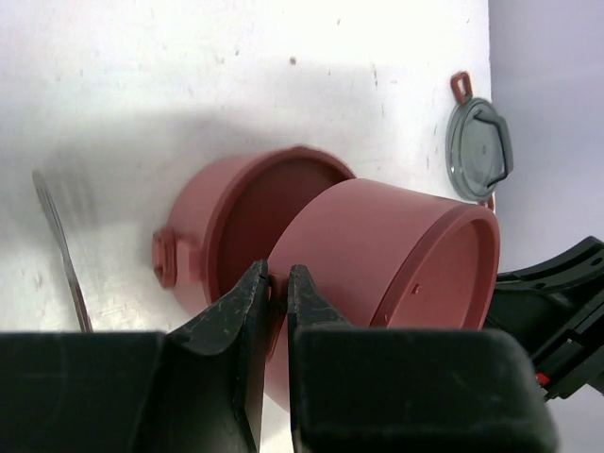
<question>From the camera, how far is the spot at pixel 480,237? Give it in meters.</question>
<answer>0.192 meters</answer>
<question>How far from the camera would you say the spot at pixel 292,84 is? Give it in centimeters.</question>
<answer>32.1 centimeters</answer>
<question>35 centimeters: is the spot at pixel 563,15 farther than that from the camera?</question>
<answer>yes</answer>
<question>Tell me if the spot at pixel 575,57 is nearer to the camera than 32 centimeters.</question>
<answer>no</answer>
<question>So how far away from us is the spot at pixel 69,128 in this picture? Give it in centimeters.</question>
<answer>21.9 centimeters</answer>
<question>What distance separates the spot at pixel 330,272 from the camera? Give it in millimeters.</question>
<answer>139 millimeters</answer>
